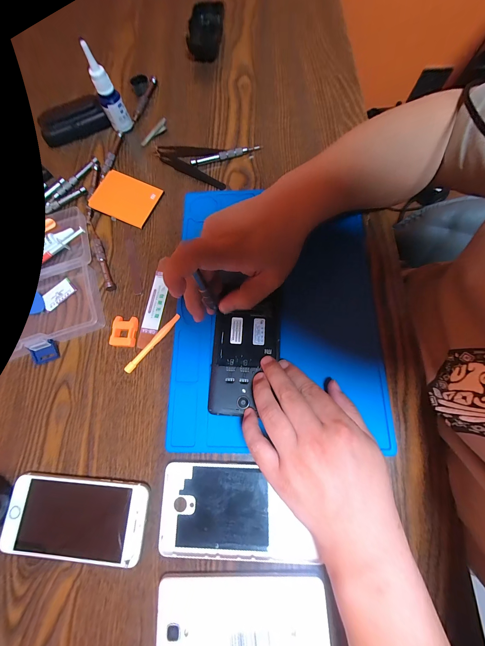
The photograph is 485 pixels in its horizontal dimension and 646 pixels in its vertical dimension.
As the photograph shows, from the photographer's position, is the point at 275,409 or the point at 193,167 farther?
the point at 193,167

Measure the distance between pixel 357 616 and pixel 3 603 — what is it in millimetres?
307

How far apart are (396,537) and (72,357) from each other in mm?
349

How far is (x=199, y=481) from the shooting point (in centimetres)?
24.4

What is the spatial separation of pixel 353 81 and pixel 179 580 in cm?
67.1

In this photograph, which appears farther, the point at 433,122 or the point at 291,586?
the point at 433,122

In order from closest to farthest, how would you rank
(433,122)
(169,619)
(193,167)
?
(169,619) < (433,122) < (193,167)

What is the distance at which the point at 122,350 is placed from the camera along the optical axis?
0.285 meters

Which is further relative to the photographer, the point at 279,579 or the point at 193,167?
the point at 193,167

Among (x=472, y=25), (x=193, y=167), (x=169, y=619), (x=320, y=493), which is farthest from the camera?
(x=472, y=25)

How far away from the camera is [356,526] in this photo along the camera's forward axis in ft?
0.596

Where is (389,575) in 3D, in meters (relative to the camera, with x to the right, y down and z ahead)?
(0.102, 0.174, 0.171)

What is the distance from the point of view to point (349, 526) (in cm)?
18.2

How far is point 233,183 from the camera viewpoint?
346 mm

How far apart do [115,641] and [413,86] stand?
1260 millimetres

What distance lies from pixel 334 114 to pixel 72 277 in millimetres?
443

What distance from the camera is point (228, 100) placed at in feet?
1.285

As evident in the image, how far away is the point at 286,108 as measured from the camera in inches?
14.62

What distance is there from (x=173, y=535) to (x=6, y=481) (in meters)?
0.179

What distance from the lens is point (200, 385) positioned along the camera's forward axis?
26.9cm

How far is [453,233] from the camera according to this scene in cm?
54.2

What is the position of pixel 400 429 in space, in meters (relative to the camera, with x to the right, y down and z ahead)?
(0.159, 0.107, 0.248)

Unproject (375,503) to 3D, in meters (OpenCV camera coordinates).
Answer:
(0.100, 0.136, 0.186)
